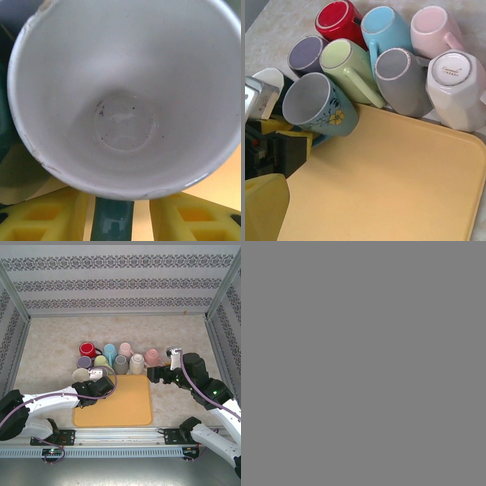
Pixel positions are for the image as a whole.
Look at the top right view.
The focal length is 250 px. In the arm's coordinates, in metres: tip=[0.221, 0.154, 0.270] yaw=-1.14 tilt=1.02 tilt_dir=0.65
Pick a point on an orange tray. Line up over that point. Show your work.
Orange tray: at (390, 178)
Going straight down, the gripper lands at: (474, 219)
Error right in the picture ≈ -0.111 m
Error up in the picture ≈ 0.059 m
Picture right, in the arm's axes = (cos(yaw), sin(yaw)) = (cos(-1.14), sin(-1.14)) = (0.418, -0.909)
Picture up, in the arm's axes = (-sin(yaw), cos(yaw)) = (0.909, 0.418)
Move = error right × picture right + error up × picture up = -0.111 × (0.418, -0.909) + 0.059 × (0.909, 0.418) = (0.007, 0.126) m
New position = tip + move = (0.221, 0.154) + (0.007, 0.126) = (0.228, 0.280) m
Length of the move = √(0.007² + 0.126²) = 0.126 m
Lined up already (within 0.02 m)? 0.126 ≥ 0.02, so no
